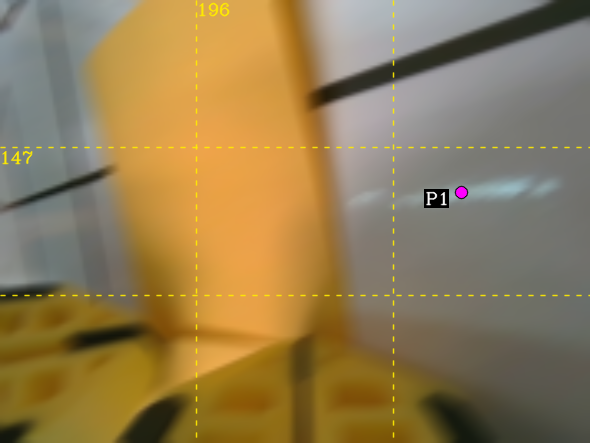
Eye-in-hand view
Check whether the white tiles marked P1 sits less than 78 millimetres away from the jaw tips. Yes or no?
Yes
